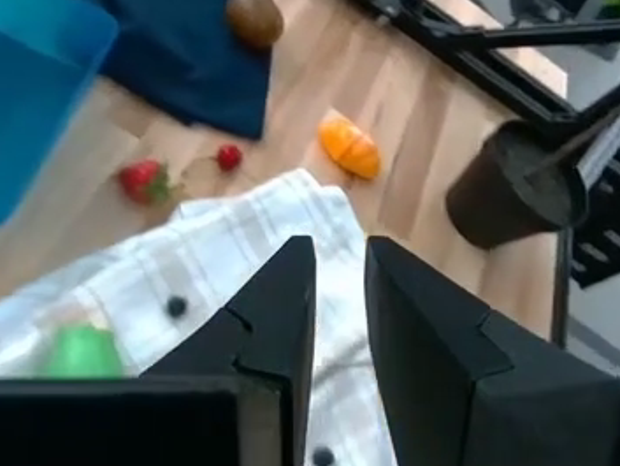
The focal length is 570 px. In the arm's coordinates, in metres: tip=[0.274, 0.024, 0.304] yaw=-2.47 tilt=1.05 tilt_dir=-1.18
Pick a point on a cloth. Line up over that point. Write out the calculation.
Cloth: at (178, 62)
Where the gripper would land: below the image
Gap right in the image ≈ 0.005 m
Gap up in the image ≈ 0.340 m
Image right, in the arm's axes = (cos(yaw), sin(yaw)) = (cos(-2.47), sin(-2.47)) = (-0.783, -0.622)
Image up, in the arm's axes = (-sin(yaw), cos(yaw)) = (0.622, -0.783)
Move = gap right × image right + gap up × image up = 0.005 × (-0.783, -0.622) + 0.340 × (0.622, -0.783) = (0.208, -0.269) m
Goal = tip + move = (0.274, 0.024) + (0.208, -0.269) = (0.482, -0.245) m
Distance to move = √(0.208² + (-0.269)²) = 0.340 m
Lined up before the move (within 0.02 m)? 0.340 ≥ 0.02, so no
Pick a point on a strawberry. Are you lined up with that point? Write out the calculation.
Strawberry: at (143, 178)
Where the gripper would land: below the image
Gap right in the image ≈ -0.006 m
Gap up in the image ≈ 0.205 m
Image right, in the arm's axes = (cos(yaw), sin(yaw)) = (cos(-2.47), sin(-2.47)) = (-0.783, -0.622)
Image up, in the arm's axes = (-sin(yaw), cos(yaw)) = (0.622, -0.783)
Move = gap right × image right + gap up × image up = -0.006 × (-0.783, -0.622) + 0.205 × (0.622, -0.783) = (0.132, -0.157) m
Goal = tip + move = (0.274, 0.024) + (0.132, -0.157) = (0.406, -0.133) m
Distance to move = √(0.132² + (-0.157)²) = 0.205 m
Lined up (within 0.02 m)? 0.205 ≥ 0.02, so no
